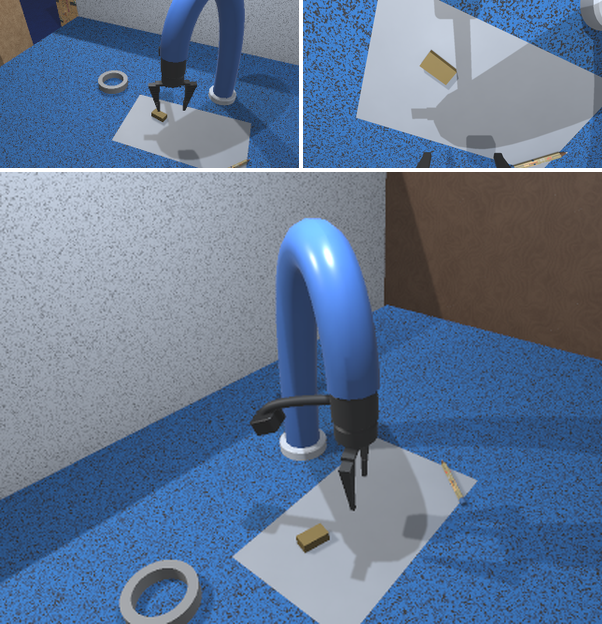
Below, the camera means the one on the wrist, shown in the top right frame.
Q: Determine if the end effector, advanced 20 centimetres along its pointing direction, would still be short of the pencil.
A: No.
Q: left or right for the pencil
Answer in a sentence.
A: The answer is right.
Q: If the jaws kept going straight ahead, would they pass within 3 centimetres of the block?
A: No.
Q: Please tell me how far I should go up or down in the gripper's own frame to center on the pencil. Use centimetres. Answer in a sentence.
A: I'd say 11.5 centimetres down.
